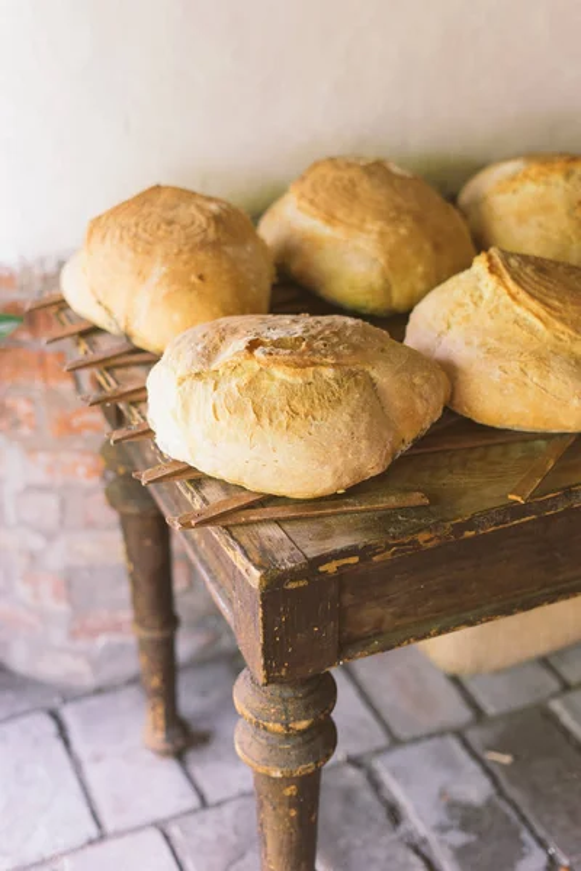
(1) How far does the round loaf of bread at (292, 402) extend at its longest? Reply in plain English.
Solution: 29 cm or so.
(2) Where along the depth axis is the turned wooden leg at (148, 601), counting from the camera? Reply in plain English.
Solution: It's roughly 197 cm from the lens.
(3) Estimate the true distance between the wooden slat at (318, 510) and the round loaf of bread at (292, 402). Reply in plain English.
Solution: Roughly 11 cm in a straight line.
